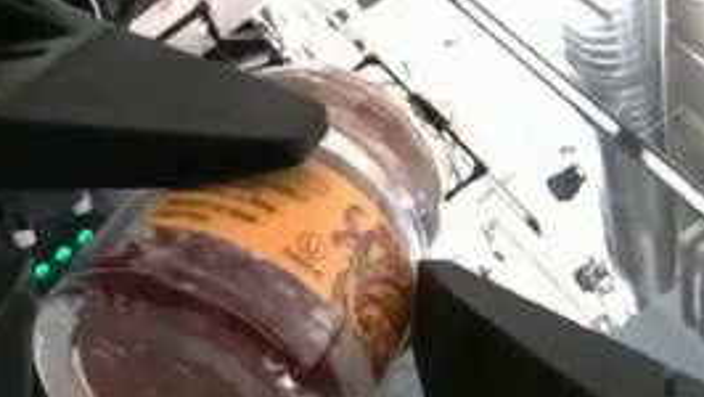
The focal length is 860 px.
less depth (the surface at (x=485, y=104) vs the surface at (x=67, y=377)) - The surface at (x=67, y=377)
the surface at (x=189, y=263) → the surface at (x=485, y=104) length - 449.3 cm
the surface at (x=189, y=263) z-depth - 9.0 cm
the surface at (x=250, y=348) depth from viewpoint - 9.0 cm
nearer to lens (the surface at (x=686, y=265) / the surface at (x=340, y=115)) - The surface at (x=340, y=115)
the surface at (x=668, y=199) range from camera - 419.2 cm
3D dist the surface at (x=67, y=377) to the surface at (x=668, y=199) - 432.3 cm
